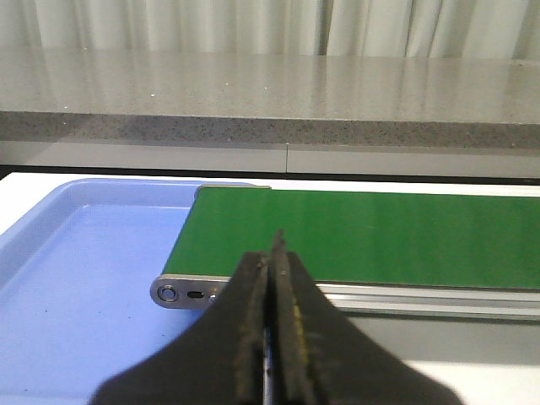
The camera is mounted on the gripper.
Need depth of point <110, 268> from the camera. No need to be exact.
roughly 42 cm

Now find how far point <25, 288> is from point <60, 293>. No need to be exact.
roughly 3 cm

Estimate the true distance between point <110, 268> and point <90, 344>. No need to be exact.
roughly 10 cm

Is point <53, 197> farther from the camera than point <60, 293>, or is it the other way around?
point <53, 197>

Say how far point <78, 205> is from point <53, 197>. No need to be exact.
roughly 4 cm

How much distance separates the camera from point <25, 288>? No need to be exact.
roughly 39 cm

How far back from the lens is point <101, 231>? No need to be exact.
roughly 48 cm

